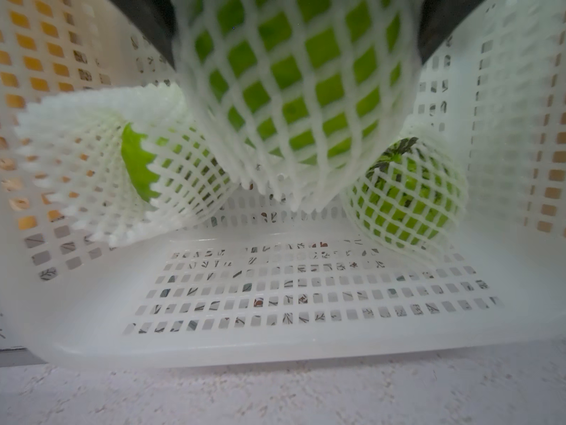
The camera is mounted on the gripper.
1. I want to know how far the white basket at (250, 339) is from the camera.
14.0cm
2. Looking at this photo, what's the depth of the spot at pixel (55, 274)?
14.9cm
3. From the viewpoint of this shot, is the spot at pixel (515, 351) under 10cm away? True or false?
false
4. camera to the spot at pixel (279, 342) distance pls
13.8cm
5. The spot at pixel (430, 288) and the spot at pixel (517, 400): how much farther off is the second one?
4.6cm
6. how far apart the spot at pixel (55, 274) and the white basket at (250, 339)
12.3cm
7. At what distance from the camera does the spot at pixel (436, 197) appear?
14.2cm
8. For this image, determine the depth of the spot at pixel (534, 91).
14.5cm
